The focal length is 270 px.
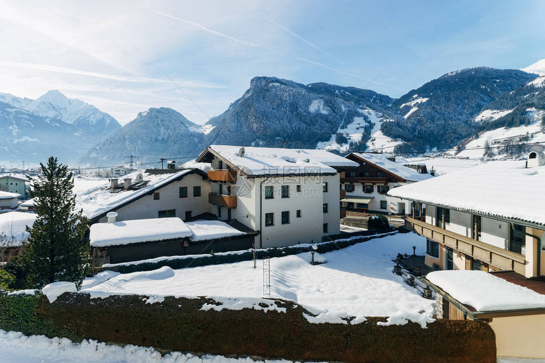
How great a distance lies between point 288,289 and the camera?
17.6 m

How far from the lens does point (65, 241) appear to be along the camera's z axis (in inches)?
535

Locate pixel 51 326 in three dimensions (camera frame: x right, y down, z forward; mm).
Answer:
(-9237, 6052, 11328)

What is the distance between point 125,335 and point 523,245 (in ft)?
62.4

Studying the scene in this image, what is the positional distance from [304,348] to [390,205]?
44.2 m

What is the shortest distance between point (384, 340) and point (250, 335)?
190 inches

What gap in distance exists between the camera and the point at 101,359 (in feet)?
34.0

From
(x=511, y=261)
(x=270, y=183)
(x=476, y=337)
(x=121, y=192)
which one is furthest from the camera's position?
(x=121, y=192)

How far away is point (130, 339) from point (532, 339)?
15.2 m

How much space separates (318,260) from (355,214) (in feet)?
86.3

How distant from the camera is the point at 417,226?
22234mm

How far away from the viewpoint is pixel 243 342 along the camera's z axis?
33.1ft

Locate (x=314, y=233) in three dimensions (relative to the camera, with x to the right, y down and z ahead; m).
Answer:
(4.62, 5.70, 29.78)

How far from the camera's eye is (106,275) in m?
18.5

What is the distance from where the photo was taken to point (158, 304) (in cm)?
1086

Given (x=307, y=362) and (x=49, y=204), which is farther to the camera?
(x=49, y=204)

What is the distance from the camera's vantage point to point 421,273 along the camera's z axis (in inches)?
812

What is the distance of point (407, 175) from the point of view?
48.7 m

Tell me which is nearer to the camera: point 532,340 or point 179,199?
point 532,340

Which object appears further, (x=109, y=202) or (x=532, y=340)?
(x=109, y=202)

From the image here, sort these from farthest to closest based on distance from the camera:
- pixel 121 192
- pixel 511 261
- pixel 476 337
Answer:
pixel 121 192 > pixel 511 261 > pixel 476 337

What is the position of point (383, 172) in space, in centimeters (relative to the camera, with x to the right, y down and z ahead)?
(2036, -162, 4972)

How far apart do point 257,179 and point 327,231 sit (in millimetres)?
12064
